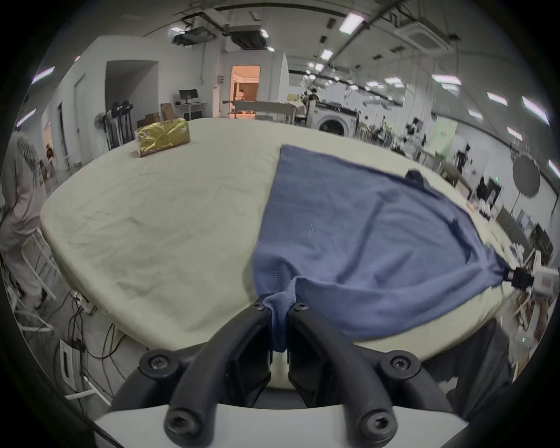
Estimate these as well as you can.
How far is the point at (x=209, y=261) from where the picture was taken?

Approx. 14.4cm

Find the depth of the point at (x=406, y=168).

Approx. 64.1cm

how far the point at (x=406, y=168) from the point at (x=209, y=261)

Approx. 91.3cm

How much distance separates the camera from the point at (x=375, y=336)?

Approx. 9.3cm

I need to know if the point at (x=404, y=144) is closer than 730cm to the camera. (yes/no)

Yes

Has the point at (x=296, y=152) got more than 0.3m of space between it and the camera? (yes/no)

Yes

